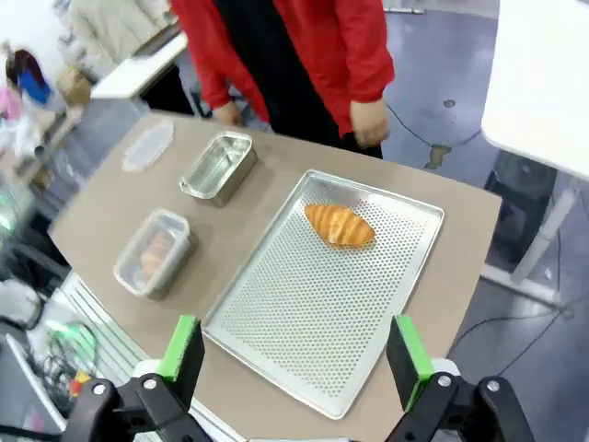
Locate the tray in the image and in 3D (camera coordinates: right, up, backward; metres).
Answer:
[313, 313], at (0.030, -0.148, -0.559)

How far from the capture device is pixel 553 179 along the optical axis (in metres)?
1.002

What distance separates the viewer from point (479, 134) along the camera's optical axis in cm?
171.7

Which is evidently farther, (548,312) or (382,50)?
(548,312)

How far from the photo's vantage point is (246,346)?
0.560m

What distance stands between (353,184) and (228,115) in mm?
474

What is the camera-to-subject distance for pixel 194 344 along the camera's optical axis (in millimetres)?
121

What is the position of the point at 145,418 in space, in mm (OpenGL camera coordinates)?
(-46, -58, -83)

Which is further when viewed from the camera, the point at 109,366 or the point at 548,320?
the point at 548,320

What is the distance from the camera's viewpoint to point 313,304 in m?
0.568

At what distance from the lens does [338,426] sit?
447mm

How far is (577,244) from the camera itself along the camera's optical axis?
1.197 m

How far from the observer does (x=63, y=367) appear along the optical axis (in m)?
0.764

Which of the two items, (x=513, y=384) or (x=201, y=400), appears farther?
(x=513, y=384)

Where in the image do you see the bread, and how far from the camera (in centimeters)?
(338, 225), 58.7 centimeters

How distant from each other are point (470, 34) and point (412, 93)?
1.077m

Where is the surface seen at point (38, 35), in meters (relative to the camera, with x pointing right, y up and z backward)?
(-3.266, 2.426, -2.756)

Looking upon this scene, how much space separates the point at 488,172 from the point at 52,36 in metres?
4.887

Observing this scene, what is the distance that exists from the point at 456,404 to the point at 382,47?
0.641 meters
